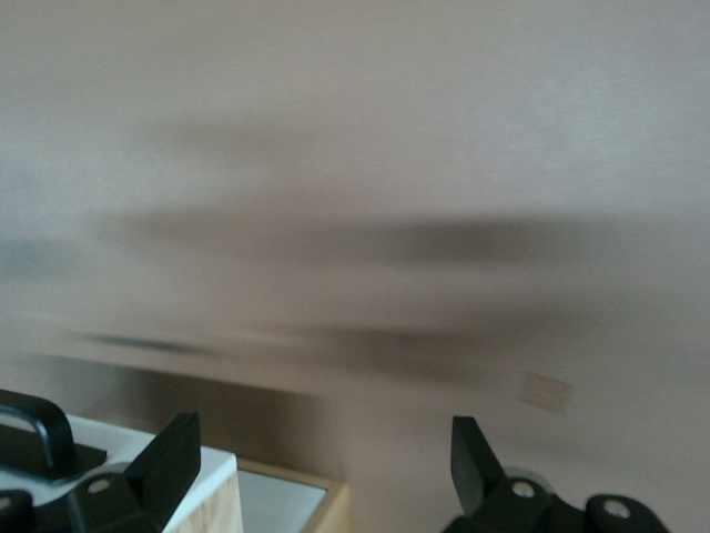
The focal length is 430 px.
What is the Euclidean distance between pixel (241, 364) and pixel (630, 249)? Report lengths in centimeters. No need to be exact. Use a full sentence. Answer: The Euclidean distance from pixel (241, 364) to pixel (630, 249) measures 30 centimeters.
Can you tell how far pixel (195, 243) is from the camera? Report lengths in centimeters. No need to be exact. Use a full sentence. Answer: The z-distance from the camera to pixel (195, 243) is 36 centimeters.
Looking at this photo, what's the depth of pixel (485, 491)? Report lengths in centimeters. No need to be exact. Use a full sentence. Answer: In this image, the depth of pixel (485, 491) is roughly 11 centimeters.
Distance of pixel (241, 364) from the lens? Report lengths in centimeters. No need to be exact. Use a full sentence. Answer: The range from the camera to pixel (241, 364) is 36 centimeters.
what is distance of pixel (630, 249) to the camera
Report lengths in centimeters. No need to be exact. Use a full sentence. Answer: In this image, the depth of pixel (630, 249) is roughly 24 centimeters.
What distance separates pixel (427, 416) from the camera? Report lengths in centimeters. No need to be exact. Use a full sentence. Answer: The camera depth at pixel (427, 416) is 31 centimeters.
